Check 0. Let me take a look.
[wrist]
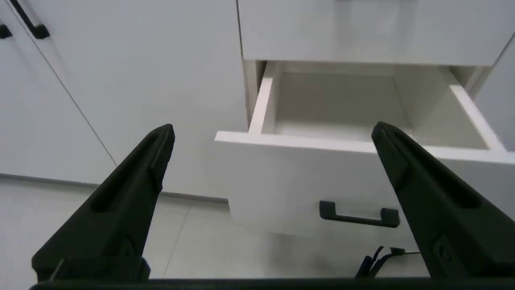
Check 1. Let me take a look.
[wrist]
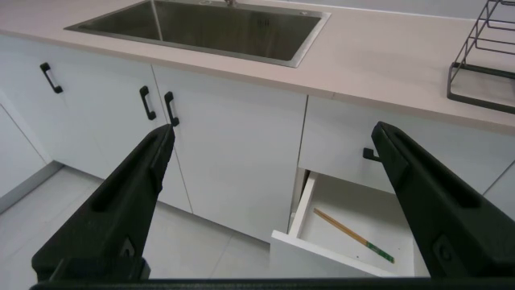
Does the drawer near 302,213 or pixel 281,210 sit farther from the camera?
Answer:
pixel 281,210
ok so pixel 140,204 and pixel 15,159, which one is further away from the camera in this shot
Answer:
pixel 15,159
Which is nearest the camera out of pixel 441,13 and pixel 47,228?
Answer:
pixel 441,13
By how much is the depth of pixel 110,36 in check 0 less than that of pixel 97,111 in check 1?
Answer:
0.396 m
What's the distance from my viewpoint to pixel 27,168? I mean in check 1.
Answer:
1.156 m
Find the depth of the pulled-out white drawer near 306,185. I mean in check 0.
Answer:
0.328 m
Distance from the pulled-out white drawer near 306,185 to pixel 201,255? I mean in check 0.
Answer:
0.518 m
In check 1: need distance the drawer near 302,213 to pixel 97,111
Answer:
0.714 m
